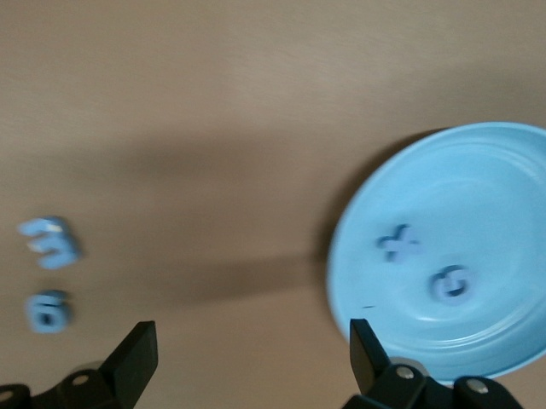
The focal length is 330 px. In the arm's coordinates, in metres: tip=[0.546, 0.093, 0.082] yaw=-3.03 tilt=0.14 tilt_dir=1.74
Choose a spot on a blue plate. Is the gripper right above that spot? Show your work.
Blue plate: at (503, 162)
Spot straight below the gripper: (258, 255)
Error right in the picture: about 0.171 m
Error up in the picture: about 0.070 m
Picture right, in the arm's axes = (cos(yaw), sin(yaw)) = (cos(-3.03), sin(-3.03)) = (-0.994, -0.111)
Picture up, in the arm's axes = (-sin(yaw), cos(yaw)) = (0.111, -0.994)
Move = error right * picture right + error up * picture up = 0.171 * (-0.994, -0.111) + 0.070 * (0.111, -0.994) = (-0.162, -0.089) m
Goal = tip + move = (0.546, 0.093) + (-0.162, -0.089) = (0.384, 0.004) m
Length of the move = sqrt((-0.162)^2 + (-0.089)^2) = 0.185 m
Lined up (within 0.02 m)? 0.185 >= 0.02, so no
